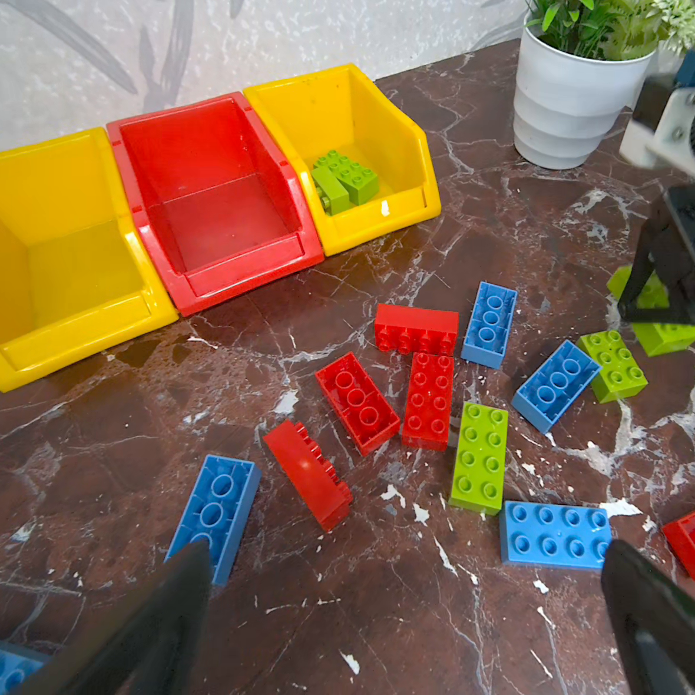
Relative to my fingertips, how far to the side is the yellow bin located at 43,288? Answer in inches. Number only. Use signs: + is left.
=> 12
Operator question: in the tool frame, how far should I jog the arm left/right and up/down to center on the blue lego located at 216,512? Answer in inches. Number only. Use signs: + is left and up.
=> 5, -4
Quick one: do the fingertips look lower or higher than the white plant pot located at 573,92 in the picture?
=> lower
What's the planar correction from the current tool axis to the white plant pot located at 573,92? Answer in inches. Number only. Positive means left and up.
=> -6, 4
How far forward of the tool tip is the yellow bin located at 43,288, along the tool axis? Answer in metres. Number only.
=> 0.26
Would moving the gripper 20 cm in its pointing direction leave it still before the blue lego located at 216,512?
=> no
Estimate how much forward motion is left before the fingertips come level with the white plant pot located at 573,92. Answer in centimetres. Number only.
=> 38
